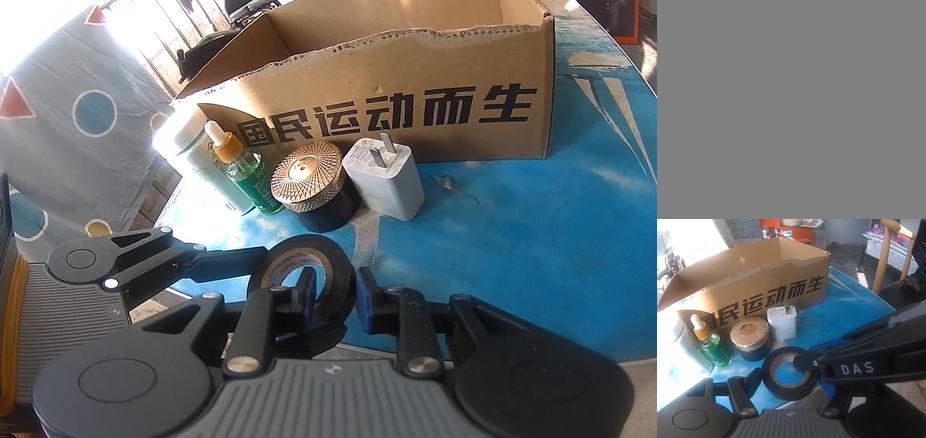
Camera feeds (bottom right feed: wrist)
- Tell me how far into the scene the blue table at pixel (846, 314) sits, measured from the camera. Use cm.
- 28.3 cm
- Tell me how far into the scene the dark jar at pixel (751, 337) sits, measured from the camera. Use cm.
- 19.0 cm
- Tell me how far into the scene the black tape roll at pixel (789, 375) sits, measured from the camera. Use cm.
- 19.6 cm
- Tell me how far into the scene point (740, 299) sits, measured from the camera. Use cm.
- 20.1 cm
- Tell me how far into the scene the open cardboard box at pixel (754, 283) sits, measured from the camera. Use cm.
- 19.8 cm
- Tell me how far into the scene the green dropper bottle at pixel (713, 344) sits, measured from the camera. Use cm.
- 17.4 cm
